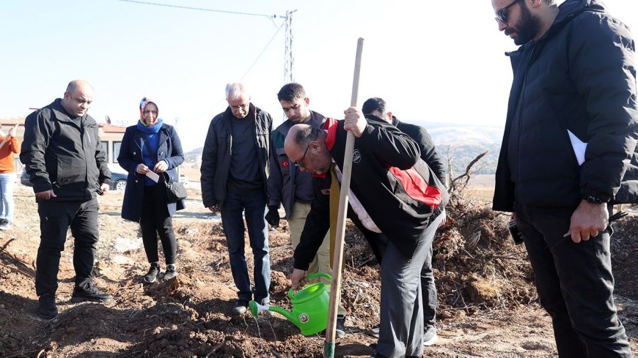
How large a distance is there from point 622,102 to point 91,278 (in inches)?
188

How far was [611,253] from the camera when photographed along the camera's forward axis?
6.04m

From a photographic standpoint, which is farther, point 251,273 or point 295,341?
point 251,273

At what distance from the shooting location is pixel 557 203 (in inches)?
86.9

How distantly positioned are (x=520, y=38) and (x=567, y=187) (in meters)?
0.80

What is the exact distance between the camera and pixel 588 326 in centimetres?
218

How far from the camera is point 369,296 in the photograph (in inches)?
187

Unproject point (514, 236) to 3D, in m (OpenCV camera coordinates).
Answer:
(1.10, 0.33, 2.80)

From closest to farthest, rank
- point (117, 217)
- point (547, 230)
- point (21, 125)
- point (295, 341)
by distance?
1. point (547, 230)
2. point (295, 341)
3. point (117, 217)
4. point (21, 125)

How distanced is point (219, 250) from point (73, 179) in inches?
141

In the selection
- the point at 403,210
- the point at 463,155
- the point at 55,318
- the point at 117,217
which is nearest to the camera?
the point at 403,210

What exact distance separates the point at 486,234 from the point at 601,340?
3.62 metres

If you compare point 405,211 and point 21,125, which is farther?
point 21,125

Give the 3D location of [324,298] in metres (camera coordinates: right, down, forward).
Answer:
(0.04, 0.79, 3.28)

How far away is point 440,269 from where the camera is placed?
534 centimetres

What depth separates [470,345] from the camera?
149 inches

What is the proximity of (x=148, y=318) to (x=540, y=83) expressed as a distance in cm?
349

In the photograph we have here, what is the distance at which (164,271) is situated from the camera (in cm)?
591

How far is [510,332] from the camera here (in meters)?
4.16

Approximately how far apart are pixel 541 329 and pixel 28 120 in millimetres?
4743

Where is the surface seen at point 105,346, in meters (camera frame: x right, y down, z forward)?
(-1.53, 1.20, 3.54)

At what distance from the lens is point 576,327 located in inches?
88.2

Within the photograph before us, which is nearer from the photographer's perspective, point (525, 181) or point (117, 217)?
point (525, 181)
